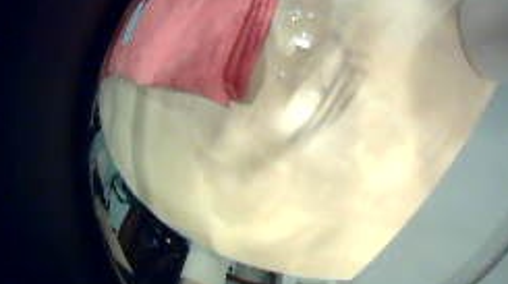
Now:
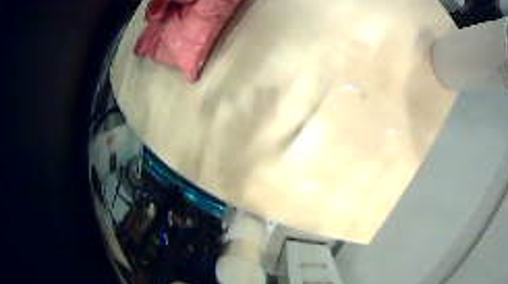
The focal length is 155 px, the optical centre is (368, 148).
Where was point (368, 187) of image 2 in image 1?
[343, 231]
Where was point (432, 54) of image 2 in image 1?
[459, 17]
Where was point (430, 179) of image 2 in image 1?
[443, 188]
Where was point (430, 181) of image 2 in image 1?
[443, 190]
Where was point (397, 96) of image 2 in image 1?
[392, 88]
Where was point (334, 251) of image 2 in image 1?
hidden
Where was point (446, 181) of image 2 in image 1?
[463, 193]
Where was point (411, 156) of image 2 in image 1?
[416, 185]
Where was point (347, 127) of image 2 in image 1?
[293, 151]
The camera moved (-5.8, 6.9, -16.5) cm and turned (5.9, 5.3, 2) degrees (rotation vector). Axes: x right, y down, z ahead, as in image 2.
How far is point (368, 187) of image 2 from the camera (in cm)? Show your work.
Same point in image 1: (343, 231)
Lens distortion: too large to triangulate
Estimated depth ≈ 39.1 cm
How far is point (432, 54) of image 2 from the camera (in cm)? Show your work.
Same point in image 1: (459, 17)
Lens distortion: too large to triangulate
Estimated depth ≈ 37.0 cm
